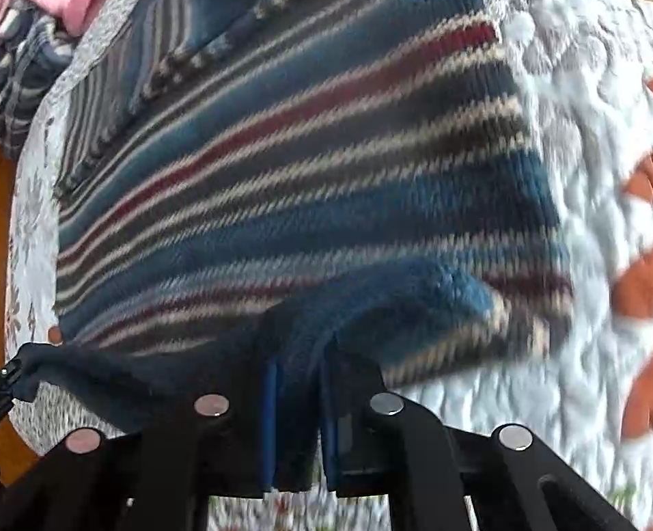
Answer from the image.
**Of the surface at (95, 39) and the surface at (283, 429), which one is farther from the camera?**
That would be the surface at (95, 39).

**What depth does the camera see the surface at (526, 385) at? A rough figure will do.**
It's 15 cm away.

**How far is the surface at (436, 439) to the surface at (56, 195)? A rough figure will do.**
It's about 55 cm.

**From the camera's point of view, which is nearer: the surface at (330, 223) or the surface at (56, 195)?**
The surface at (330, 223) is in front.

